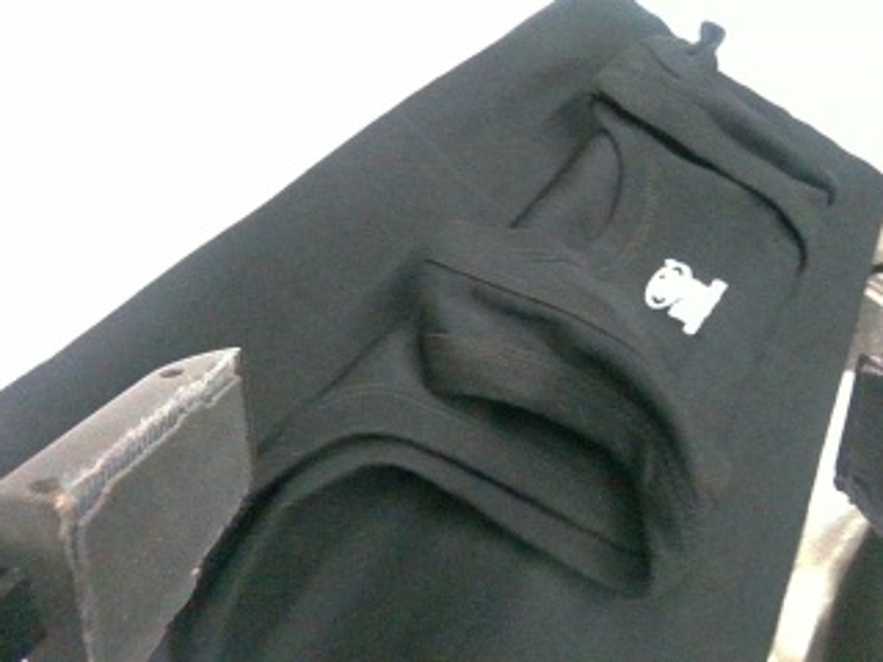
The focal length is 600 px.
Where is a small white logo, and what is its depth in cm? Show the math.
Pixel: (688, 293)
Endpoints: (654, 272), (710, 311)
Apparent span = sqrt((710 - 654)^2 + (311 - 272)^2) = 68 px
Real span: about 2.5 cm
Depth = focal length * real span / apparent span = 600 * 2.5 / 68 = 22.1 cm
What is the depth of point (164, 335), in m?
0.18
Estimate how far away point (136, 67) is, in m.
0.23
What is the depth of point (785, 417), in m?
0.23
